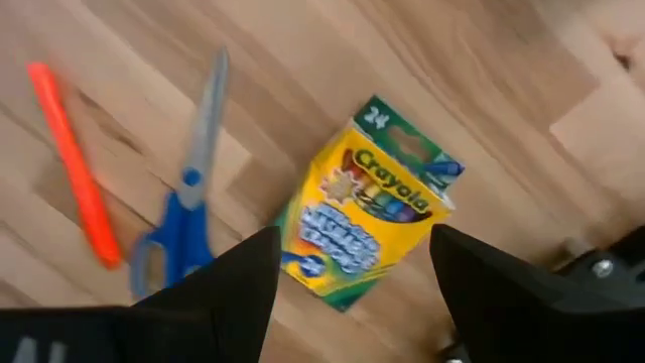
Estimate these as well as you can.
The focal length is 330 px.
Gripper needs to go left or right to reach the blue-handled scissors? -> Left.
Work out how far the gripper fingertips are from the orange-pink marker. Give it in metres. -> 0.206 m.
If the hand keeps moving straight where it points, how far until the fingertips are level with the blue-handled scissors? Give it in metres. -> 0.101 m.
